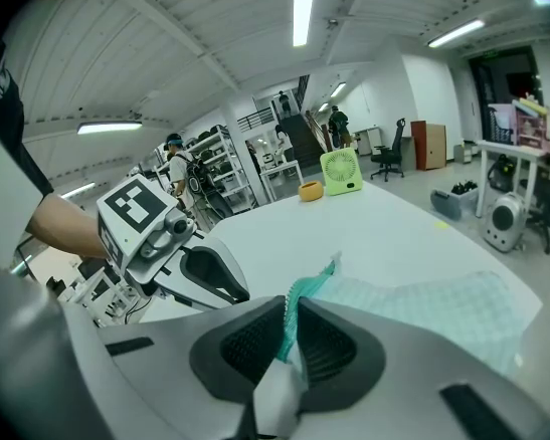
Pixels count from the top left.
1. Estimate the distance from the camera to point x=357, y=241. (Unit: millimetres) No need to be exact. Say it as you would aloud.
two hundred sixty-six millimetres
2. If you measured straight from point x=232, y=201 to point x=190, y=278 with a ruler, what would you get? (Unit: millimetres) No need to be exact. Say it as you would aloud.
four thousand two hundred ninety-two millimetres
3. Which one is more in the foreground, point x=190, y=278 or point x=232, y=201?
point x=190, y=278
4. From this vantage point, how far off is point x=285, y=271? (Unit: millimetres) No need to be exact. Say it as you would aloud.
two hundred seventy-four millimetres
5. Estimate the real-world distance between point x=357, y=241 and point x=335, y=176. (Unit: millimetres) No need to be exact. Say it as you would aloud.
three hundred twenty-seven millimetres
6. Next, the distance between point x=245, y=181 and point x=285, y=271. (Unit: millimetres) No need to be exact. Say it as you would aloud.
three thousand five hundred fifty-nine millimetres
